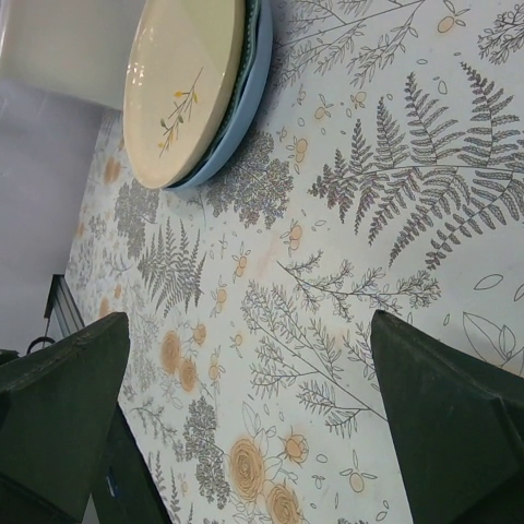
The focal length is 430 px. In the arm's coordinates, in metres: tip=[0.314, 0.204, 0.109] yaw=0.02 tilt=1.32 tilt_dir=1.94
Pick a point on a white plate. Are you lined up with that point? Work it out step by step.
White plate: at (186, 49)
Where the gripper would land if lowered vertically: (411, 339)
Gap right in the picture ≈ -0.152 m
Gap up in the picture ≈ 0.250 m
Picture right, in the arm's axes = (cos(yaw), sin(yaw)) = (cos(0.02), sin(0.02)) = (1.000, 0.020)
Picture up, in the arm's axes = (-sin(yaw), cos(yaw)) = (-0.020, 1.000)
Move = gap right × picture right + gap up × picture up = -0.152 × (1.000, 0.020) + 0.250 × (-0.020, 1.000) = (-0.157, 0.247) m
Goal = tip + move = (0.314, 0.204) + (-0.157, 0.247) = (0.157, 0.451) m
Distance to move = √((-0.157)² + 0.247²) = 0.293 m
Lined up (within 0.02 m)? 0.293 ≥ 0.02, so no
